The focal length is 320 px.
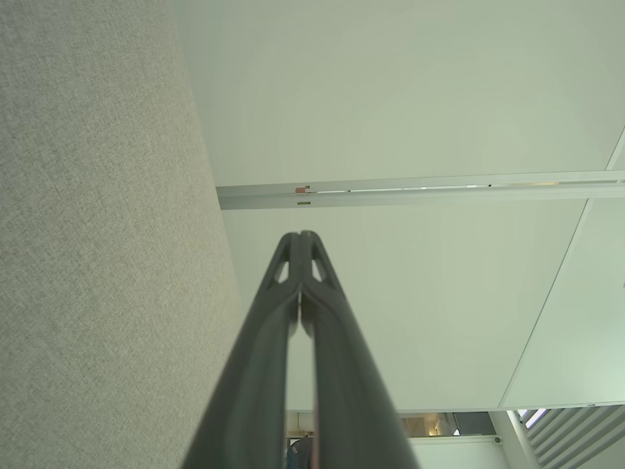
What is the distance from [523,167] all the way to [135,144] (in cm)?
82.1

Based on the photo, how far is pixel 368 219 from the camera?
846mm

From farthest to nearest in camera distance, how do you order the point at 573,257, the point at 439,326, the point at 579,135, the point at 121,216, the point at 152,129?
1. the point at 439,326
2. the point at 573,257
3. the point at 579,135
4. the point at 152,129
5. the point at 121,216

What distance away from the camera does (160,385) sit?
0.919 ft

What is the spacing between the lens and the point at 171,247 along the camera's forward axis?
302 millimetres

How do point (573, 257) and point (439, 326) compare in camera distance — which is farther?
point (439, 326)

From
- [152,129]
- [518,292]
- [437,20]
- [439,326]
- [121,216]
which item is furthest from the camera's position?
[439,326]

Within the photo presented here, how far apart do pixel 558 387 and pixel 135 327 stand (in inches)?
57.75

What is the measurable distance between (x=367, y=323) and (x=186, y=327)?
0.80 meters

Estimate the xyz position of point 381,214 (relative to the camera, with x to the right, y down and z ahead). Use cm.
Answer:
(17.6, -5.2, 83.5)

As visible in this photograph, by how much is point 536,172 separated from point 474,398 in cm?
91.4

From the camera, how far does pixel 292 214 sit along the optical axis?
0.84 m

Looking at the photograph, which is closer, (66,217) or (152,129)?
(66,217)

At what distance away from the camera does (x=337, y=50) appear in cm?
62.5

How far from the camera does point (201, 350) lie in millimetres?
372

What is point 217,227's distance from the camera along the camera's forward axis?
44.5cm

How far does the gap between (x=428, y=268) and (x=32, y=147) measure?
3.009ft

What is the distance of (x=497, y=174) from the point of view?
768 millimetres

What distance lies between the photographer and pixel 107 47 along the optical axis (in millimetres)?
208

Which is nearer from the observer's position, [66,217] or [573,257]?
[66,217]

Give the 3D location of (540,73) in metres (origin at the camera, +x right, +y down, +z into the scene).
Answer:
(0.461, -0.326, 0.645)

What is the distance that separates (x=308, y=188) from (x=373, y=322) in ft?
1.70

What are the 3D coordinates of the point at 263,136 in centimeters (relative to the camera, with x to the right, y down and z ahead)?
(-11.4, -22.8, 72.3)
